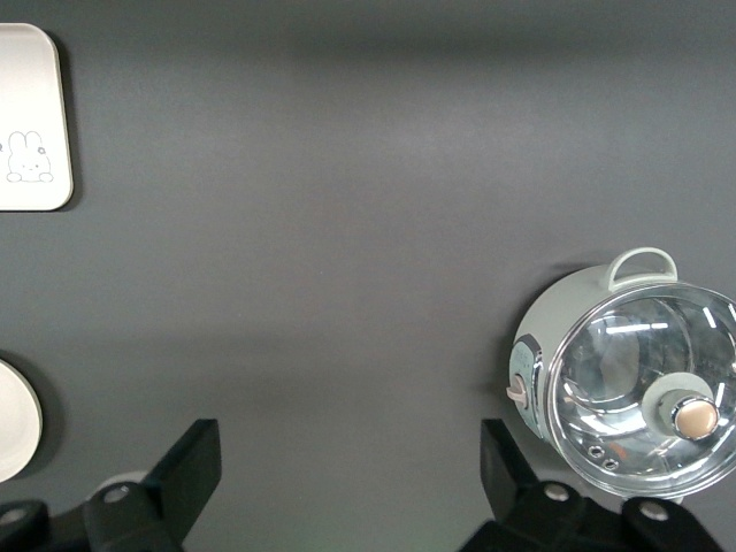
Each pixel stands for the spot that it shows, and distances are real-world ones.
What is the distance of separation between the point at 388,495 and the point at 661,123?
611 mm

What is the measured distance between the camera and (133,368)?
607 mm

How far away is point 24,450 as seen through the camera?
0.604 m

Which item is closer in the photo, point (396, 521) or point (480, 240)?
point (480, 240)

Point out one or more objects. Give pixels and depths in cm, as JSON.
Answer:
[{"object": "table", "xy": [345, 454], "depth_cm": 62.5}]

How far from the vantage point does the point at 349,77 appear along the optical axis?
0.541 metres

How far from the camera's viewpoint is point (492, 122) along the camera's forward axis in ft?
1.797

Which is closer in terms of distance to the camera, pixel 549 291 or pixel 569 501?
pixel 569 501

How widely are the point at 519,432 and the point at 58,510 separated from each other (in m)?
0.675

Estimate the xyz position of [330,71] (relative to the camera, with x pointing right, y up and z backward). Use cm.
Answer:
(-4.9, 25.1, -54.0)

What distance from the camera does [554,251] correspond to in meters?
0.574

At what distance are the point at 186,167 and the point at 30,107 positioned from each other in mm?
204

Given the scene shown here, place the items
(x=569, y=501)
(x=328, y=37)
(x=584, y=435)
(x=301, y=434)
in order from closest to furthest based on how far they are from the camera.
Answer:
(x=569, y=501)
(x=584, y=435)
(x=328, y=37)
(x=301, y=434)

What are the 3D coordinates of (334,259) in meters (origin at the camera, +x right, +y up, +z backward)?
(-0.048, 0.024, -0.579)

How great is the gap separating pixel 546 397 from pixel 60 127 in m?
0.663

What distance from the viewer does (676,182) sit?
21.95 inches

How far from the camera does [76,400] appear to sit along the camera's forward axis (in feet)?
2.023

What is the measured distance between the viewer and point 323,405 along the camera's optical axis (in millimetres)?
613
